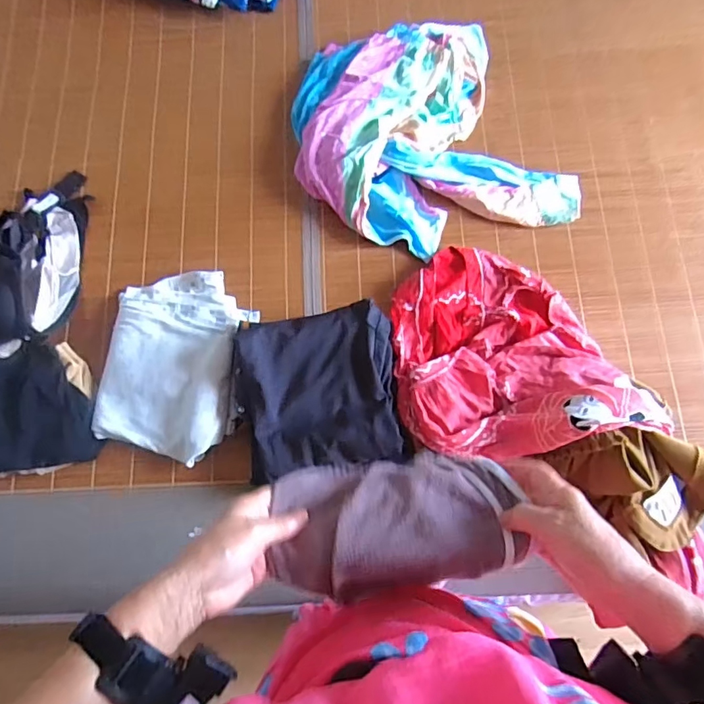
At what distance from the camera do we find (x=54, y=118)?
98.1 cm

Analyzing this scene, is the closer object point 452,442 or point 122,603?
point 122,603

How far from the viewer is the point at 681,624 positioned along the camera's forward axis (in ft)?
1.08

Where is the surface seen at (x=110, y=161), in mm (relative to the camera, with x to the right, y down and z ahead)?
(-438, -344, 939)

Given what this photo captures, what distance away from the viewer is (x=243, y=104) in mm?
972

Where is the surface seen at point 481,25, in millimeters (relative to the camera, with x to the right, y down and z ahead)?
(253, -633, 1022)

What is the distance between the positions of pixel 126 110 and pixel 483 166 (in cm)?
67.1

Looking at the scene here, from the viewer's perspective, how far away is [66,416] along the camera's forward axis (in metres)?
0.77

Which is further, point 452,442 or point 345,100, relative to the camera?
point 345,100

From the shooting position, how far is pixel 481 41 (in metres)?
0.99

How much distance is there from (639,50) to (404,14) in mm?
454

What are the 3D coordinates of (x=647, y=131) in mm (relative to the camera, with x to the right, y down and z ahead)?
(522, -389, 920)

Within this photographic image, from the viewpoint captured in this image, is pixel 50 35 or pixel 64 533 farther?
pixel 50 35

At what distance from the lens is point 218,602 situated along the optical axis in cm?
37.0

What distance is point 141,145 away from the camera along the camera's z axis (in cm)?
95.5

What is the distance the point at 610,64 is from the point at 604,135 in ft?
0.60

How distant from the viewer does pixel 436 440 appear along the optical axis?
69.0cm

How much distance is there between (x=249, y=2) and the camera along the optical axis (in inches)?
39.97

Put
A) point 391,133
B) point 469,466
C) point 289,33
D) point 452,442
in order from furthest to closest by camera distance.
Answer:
point 289,33 > point 391,133 > point 452,442 > point 469,466

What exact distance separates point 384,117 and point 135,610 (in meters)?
0.82

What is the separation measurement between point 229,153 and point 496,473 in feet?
2.51

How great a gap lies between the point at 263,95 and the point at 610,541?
0.94 metres

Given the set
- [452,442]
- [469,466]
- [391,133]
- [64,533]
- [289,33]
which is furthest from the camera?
[289,33]
